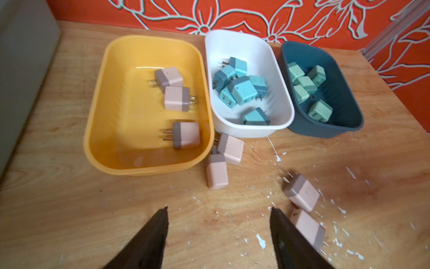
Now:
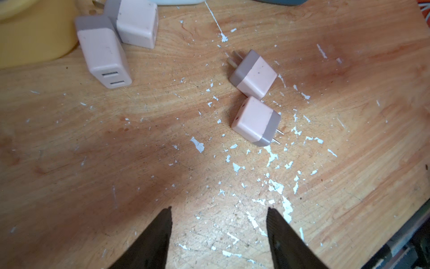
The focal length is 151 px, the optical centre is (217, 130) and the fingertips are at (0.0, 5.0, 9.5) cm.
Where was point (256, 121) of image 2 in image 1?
[307, 232]
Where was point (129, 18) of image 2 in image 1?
[230, 150]
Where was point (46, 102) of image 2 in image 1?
[175, 194]
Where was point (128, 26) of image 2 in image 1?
[229, 155]
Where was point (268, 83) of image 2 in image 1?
[314, 200]
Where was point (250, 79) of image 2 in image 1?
[300, 196]
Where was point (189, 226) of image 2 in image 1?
out of view
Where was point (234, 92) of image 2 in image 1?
[286, 200]
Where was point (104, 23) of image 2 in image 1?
[223, 159]
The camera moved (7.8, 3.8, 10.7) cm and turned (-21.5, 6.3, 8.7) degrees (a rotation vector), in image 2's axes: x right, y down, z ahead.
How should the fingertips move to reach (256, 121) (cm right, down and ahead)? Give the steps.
Match in image 1: (307, 232)
Lens distortion: small, but non-square pixels can throw off triangulation
Depth ≈ 16.9 cm
Right of the camera = (x - centre x) × depth / focal length = (256 - 217) × 16.9 / 151 = 4.4 cm
Down from the camera = (y - centre y) × depth / focal length = (121 - 130) × 16.9 / 151 = -1.0 cm
From the fingertips = (right, down, depth) - fingertips = (4.4, -1.0, 16.9) - (0.0, 5.0, 9.5) = (4.4, -6.0, 7.4) cm
Between the fingers? no
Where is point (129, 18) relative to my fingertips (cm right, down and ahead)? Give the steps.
Match in image 1: (230, 150)
Lens distortion: small
Corrected for the turn = (230, 150) rotated by (21.5, -6.3, -8.7) degrees = (212, 92)
Shift in x = 212 - 129 = 83 px
Pixels from centre = 212 - 217 = -5 px
Depth = (focal length × move right - pixels from centre × move ahead) / shift = (151 × 7.8 - (-5) × 10.7) / 83 = (1177.8 - (-53.5)) / 83 = 1231.3 / 83 = 14.8 cm
Right of the camera ≈ -8.7 cm
Down from the camera ≈ -10.3 cm
From the fingertips = (right, down, depth) - fingertips = (-8.7, -10.3, 14.8) - (0.0, 5.0, 9.5) = (-8.7, -15.3, 5.3) cm
Between the fingers? no
